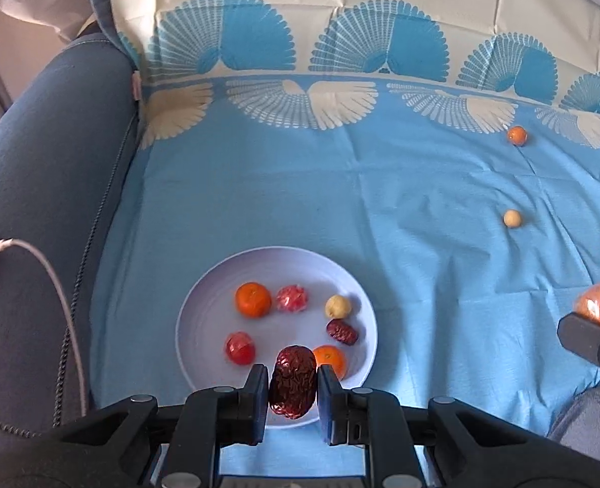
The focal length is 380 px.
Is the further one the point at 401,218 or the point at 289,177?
the point at 289,177

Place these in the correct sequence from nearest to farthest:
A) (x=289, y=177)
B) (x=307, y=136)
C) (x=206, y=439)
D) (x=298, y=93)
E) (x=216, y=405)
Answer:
(x=206, y=439), (x=216, y=405), (x=289, y=177), (x=307, y=136), (x=298, y=93)

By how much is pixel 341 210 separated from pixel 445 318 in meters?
0.19

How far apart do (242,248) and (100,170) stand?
0.23 meters

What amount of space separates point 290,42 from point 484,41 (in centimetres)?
38.8

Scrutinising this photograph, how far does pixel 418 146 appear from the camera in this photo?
57.0cm

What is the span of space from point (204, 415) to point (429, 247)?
40.9cm

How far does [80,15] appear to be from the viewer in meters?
0.54

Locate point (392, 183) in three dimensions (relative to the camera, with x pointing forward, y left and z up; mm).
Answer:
(521, -131, 88)

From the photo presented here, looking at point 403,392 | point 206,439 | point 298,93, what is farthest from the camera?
point 298,93

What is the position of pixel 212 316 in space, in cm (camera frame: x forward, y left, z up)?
(37.8, 9.1, -7.4)

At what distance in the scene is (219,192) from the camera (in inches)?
19.79

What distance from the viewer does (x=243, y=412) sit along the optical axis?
3.80 inches

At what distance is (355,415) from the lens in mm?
99

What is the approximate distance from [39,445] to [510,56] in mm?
878

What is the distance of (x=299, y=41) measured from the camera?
60.7 centimetres

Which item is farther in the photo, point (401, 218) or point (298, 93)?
point (298, 93)

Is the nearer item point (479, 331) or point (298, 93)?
point (479, 331)

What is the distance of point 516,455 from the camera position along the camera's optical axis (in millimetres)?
58

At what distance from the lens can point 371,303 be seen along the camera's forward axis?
402 millimetres

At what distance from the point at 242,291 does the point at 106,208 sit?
0.23 metres

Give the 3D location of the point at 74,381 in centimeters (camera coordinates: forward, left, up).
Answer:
(30.1, 22.1, -12.9)

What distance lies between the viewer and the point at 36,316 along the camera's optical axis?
279mm
